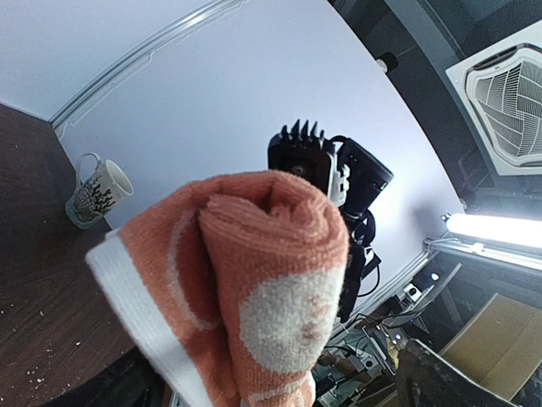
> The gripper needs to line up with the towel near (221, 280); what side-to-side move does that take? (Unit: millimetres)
It's 20 millimetres left.
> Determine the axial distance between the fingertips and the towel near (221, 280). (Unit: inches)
0.4 inches from the fingertips.
